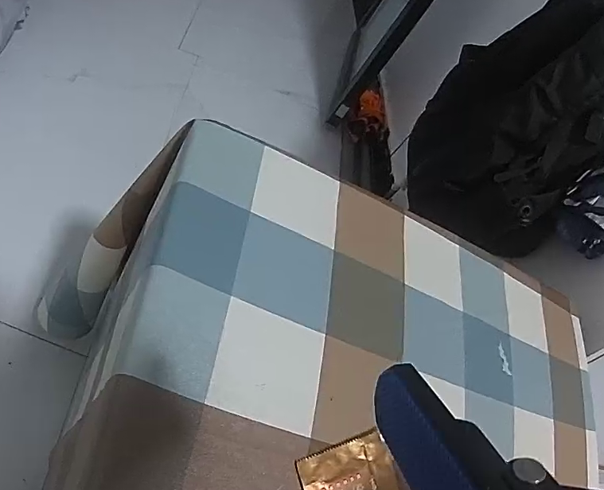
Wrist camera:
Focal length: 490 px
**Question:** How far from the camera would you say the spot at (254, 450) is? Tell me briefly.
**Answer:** 227 mm, roughly.

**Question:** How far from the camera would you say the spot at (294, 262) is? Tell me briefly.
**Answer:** 303 mm, roughly.

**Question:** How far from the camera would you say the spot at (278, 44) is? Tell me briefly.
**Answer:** 1297 mm, roughly.

